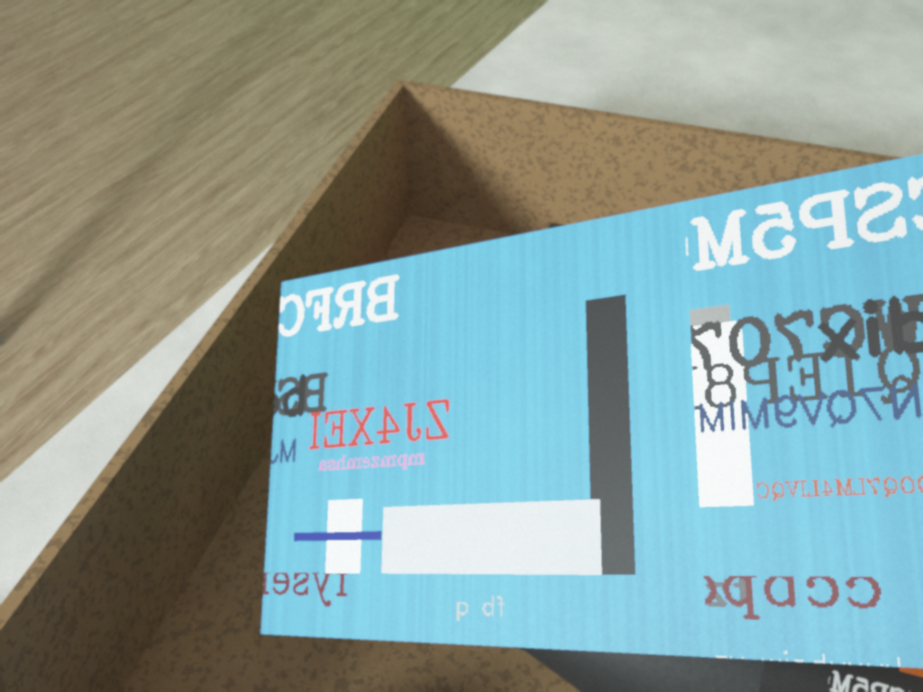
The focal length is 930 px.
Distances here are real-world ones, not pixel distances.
measured distance the spot at [297, 194] to the spot at [64, 430]: 167.2 cm
measured distance the spot at [678, 192] to the spot at [546, 179]: 6.1 cm
measured distance the spot at [445, 325] to the spot at [867, 290]: 8.9 cm
the spot at [445, 325] distance from viewpoint: 21.2 cm
the spot at [64, 430]/the spot at [546, 179] farther from lens: the spot at [546, 179]
camera range to the spot at [370, 368]: 22.0 cm
distance camera to the spot at [678, 192]: 41.7 cm
